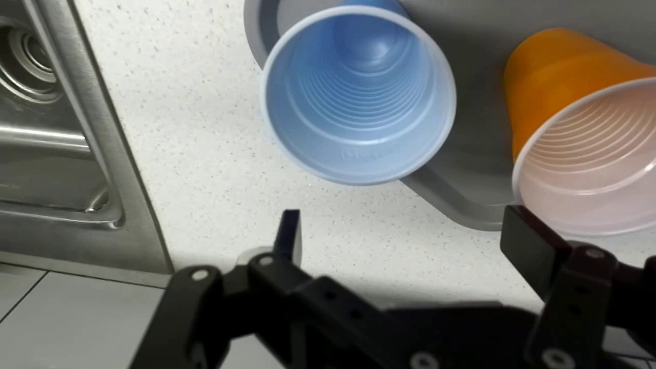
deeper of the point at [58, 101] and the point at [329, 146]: point at [58, 101]
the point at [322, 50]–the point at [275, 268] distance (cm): 19
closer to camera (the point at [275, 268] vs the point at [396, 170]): point at [275, 268]
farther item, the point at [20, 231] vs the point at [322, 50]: point at [20, 231]
